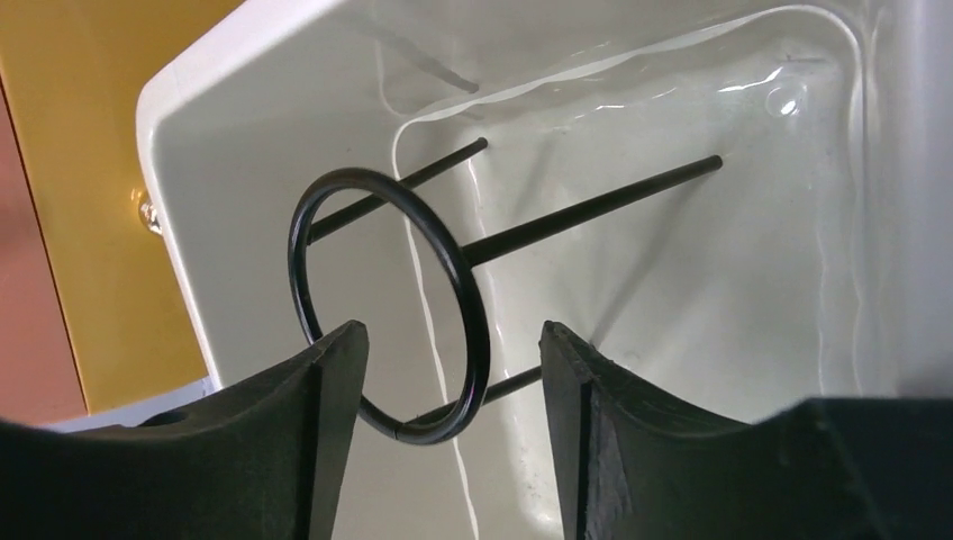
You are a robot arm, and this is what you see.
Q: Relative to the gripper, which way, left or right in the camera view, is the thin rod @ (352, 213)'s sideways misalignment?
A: left
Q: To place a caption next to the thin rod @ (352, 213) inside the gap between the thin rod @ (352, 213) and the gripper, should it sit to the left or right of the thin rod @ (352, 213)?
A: right
